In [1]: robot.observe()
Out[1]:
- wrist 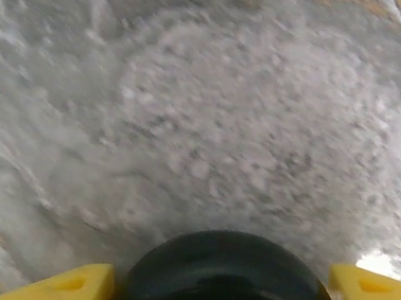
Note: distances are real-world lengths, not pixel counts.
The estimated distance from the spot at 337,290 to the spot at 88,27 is 7.2cm.
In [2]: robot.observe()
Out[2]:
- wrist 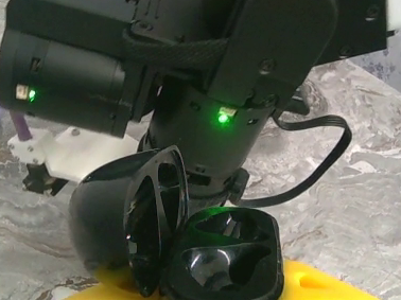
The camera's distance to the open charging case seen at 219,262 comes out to 7.8cm.
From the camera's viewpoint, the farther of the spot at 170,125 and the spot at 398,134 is the spot at 398,134.
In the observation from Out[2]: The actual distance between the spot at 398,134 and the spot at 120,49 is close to 50.3cm.
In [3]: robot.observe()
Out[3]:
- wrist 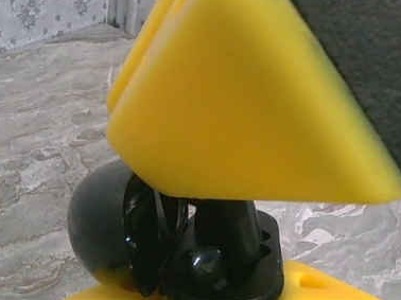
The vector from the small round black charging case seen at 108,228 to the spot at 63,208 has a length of 35.8cm.
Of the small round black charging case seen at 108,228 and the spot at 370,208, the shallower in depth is the small round black charging case seen at 108,228.
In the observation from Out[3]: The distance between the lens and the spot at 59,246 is 36.5cm.
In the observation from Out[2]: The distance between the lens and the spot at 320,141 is 51.7cm.
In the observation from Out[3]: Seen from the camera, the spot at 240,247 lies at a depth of 7.2cm.
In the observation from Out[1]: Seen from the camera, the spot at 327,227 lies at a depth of 9.5cm.
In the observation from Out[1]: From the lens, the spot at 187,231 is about 9.5cm away.
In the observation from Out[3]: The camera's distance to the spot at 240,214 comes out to 7.2cm.
